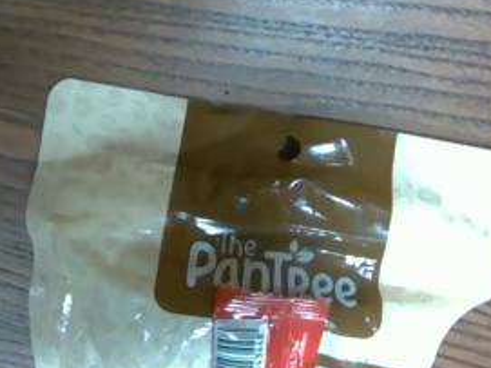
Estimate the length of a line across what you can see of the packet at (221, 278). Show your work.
Real size ≈ 14.1 cm
Endpoints: (33, 249), (459, 316)
Apparent size = √((459 - 33)² + (316 - 249)²) = 431 px
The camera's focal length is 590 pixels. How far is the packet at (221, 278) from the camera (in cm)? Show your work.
Distance = focal length · real size / apparent size = 590 · 14.1 / 431 = 19.3 cm
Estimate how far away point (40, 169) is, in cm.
19.3
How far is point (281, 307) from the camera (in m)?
0.173
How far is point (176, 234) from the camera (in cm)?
17.9
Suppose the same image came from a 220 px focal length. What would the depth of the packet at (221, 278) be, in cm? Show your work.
Distance = focal length · real size / apparent size = 220 · 14.1 / 431 = 7.2 cm
